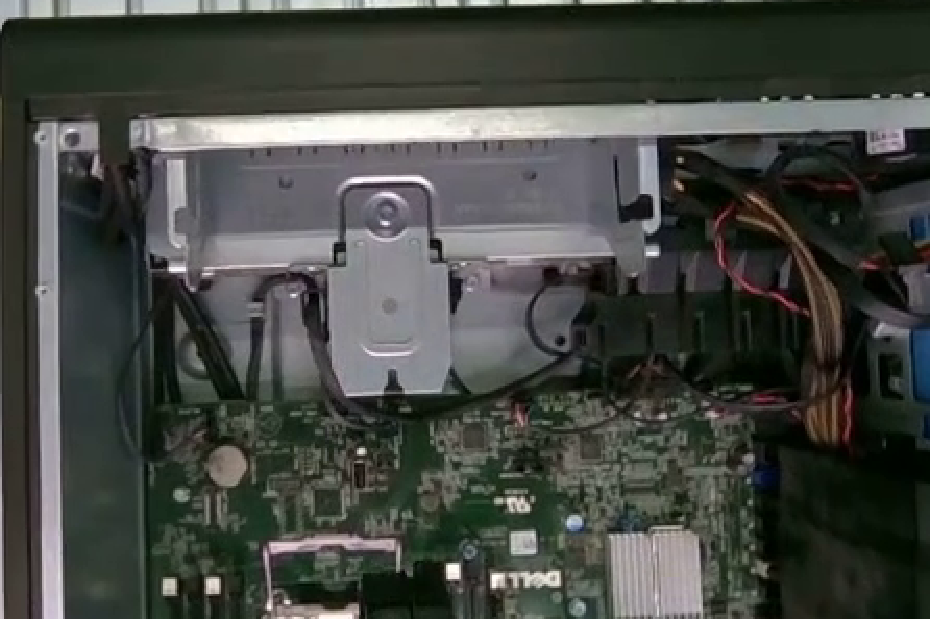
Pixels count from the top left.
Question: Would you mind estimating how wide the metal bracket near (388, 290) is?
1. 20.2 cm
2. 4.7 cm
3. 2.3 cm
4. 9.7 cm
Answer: 2

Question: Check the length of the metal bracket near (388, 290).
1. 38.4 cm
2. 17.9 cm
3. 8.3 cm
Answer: 3

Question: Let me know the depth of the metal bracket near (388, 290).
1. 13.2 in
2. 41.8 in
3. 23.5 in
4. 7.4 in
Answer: 1

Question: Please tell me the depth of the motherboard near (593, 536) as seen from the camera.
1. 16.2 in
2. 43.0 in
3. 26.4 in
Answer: 1

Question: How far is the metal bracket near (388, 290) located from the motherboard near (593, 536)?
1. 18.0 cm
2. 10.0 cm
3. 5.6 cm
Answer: 1

